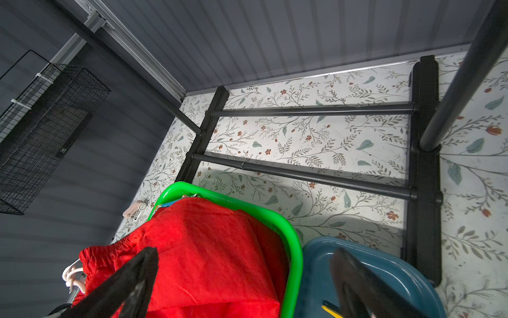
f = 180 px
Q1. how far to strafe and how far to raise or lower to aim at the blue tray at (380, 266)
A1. 0.201 metres to the right and 0.172 metres down should do it.

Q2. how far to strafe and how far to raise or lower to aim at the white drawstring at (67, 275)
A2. 0.265 metres to the left and 0.176 metres down should do it.

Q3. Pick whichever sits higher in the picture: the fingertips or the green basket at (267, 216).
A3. The green basket at (267, 216) is higher in the picture.

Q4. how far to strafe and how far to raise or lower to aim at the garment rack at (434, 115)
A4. 0.249 metres to the right and 0.028 metres up should do it.

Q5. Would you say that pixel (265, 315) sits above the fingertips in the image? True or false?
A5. False.

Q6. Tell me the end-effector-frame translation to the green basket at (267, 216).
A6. In the end effector's own frame, reaching the green basket at (267, 216) takes a move of 0.033 metres to the right, 0.132 metres down and 0.165 metres forward.

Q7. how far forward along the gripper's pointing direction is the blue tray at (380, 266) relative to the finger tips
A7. It's 0.110 metres.

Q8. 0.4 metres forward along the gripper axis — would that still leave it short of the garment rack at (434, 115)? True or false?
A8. false

